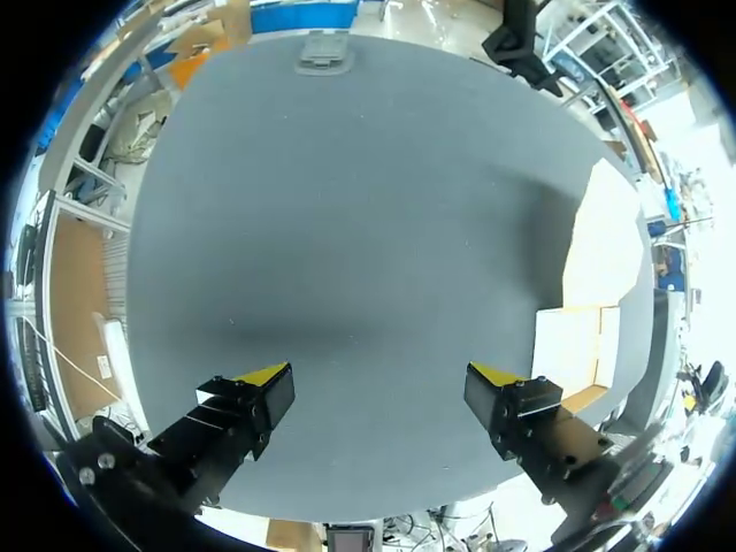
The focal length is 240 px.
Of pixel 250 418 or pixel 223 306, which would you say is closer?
pixel 250 418

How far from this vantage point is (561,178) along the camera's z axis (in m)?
0.282

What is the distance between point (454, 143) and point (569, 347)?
1.052 ft

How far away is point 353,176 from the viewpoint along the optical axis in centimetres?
21.8

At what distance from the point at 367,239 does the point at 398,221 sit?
3.5 cm

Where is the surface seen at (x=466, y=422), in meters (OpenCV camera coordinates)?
(0.098, 0.155, 0.227)

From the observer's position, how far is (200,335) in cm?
18.3

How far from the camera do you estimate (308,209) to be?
0.209m

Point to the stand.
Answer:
(324,48)

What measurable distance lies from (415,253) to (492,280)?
0.092 metres

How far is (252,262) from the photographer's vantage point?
7.76 inches

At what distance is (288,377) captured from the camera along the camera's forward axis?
10.4cm

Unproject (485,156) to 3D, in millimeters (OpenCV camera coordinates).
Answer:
(133, -158, 250)

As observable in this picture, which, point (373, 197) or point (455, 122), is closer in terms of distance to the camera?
point (373, 197)

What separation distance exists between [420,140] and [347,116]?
3.37 inches

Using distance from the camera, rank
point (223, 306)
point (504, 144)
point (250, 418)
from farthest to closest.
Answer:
point (504, 144) → point (223, 306) → point (250, 418)

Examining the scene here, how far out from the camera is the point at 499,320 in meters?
0.239

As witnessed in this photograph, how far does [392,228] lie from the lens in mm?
222
